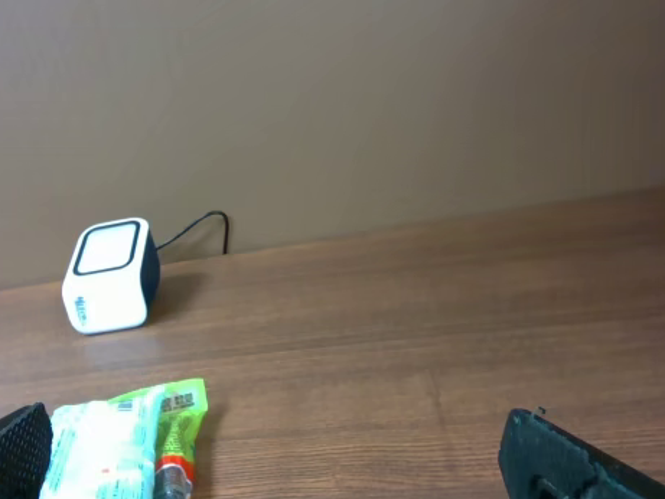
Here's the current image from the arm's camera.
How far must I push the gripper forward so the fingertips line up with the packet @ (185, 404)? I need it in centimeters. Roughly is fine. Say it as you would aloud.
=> twenty centimetres
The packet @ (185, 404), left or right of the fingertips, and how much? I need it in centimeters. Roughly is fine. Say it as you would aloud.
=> left by seven centimetres
